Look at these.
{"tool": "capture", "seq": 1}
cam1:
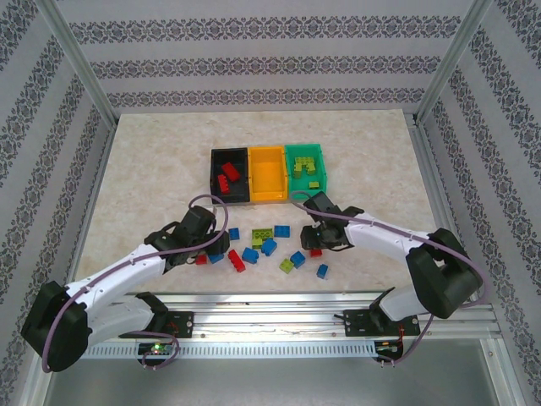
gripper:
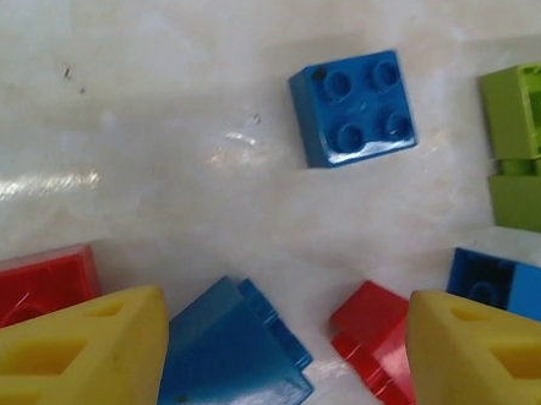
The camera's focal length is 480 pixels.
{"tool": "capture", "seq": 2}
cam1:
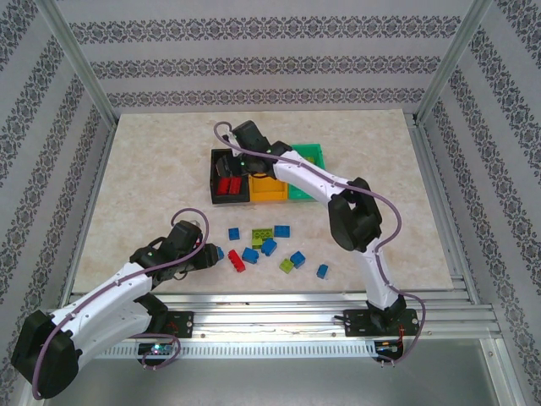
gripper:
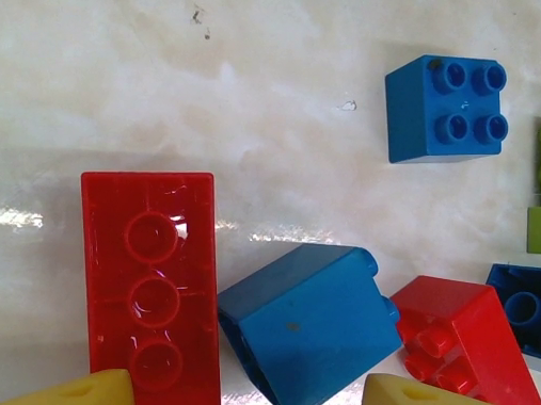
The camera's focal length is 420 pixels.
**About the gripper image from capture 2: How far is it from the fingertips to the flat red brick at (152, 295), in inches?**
1.3

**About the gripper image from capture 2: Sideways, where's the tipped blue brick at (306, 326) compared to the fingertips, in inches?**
0.6 to the right

